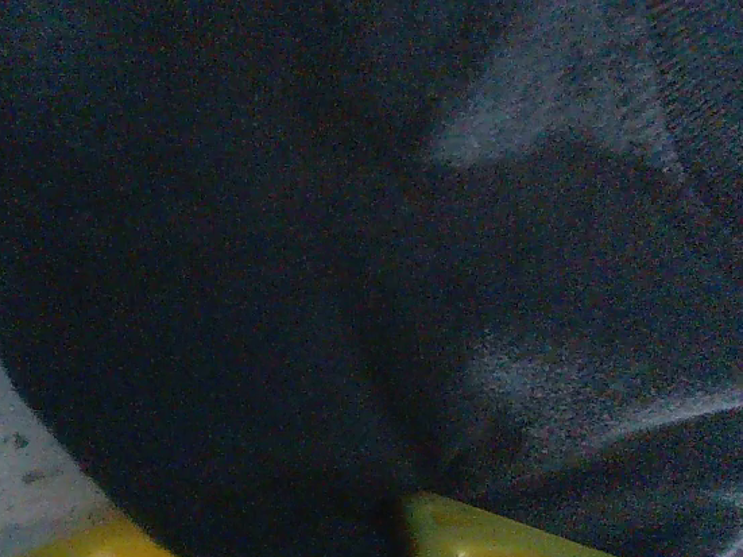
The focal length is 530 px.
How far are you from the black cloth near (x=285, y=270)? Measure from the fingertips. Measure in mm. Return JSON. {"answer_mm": 46}
